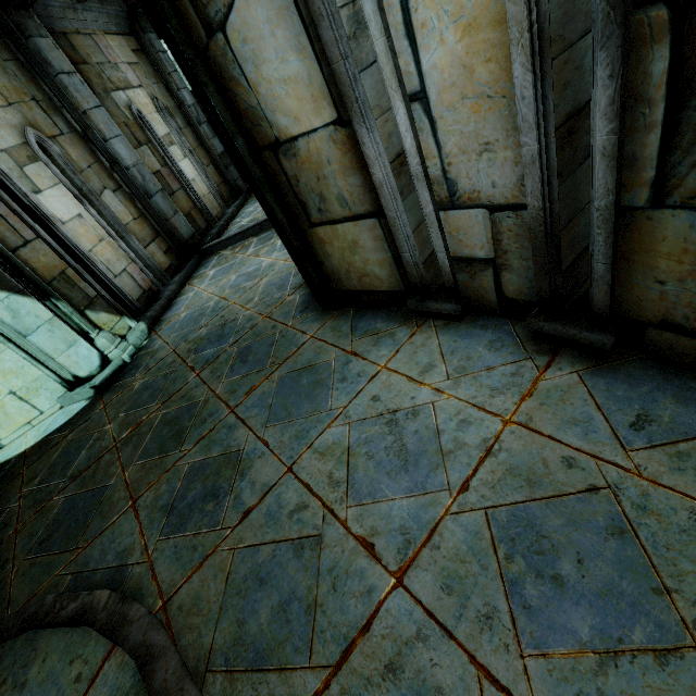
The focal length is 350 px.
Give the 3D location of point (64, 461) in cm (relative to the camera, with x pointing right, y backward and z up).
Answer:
(-279, -343, -112)

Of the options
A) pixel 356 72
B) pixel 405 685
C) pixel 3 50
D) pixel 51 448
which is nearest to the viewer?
pixel 405 685

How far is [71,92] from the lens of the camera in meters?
5.13

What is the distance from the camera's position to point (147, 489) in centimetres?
261

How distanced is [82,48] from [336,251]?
6775mm

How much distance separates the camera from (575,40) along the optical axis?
4.35ft

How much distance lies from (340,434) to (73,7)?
27.7 feet

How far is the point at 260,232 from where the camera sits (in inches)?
257

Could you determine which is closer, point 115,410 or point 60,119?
point 115,410

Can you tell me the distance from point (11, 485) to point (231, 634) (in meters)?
3.43

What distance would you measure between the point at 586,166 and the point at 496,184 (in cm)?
40

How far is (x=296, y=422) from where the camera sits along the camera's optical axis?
8.11 feet

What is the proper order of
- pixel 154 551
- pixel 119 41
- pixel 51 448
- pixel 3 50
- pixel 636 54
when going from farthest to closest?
pixel 119 41 → pixel 3 50 → pixel 51 448 → pixel 154 551 → pixel 636 54

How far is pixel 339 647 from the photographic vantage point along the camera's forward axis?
4.67 ft

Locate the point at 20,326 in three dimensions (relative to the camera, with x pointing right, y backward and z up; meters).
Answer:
(-3.52, -3.74, 0.23)

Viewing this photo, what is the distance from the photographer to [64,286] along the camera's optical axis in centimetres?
437

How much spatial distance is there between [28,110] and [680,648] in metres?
7.55

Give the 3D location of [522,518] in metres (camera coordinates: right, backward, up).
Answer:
(0.74, -1.48, -0.72)

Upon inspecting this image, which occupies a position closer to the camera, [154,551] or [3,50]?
[154,551]

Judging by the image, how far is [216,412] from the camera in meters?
2.95

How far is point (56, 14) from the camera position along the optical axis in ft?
18.0

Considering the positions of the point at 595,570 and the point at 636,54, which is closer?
the point at 636,54

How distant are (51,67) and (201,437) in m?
5.99
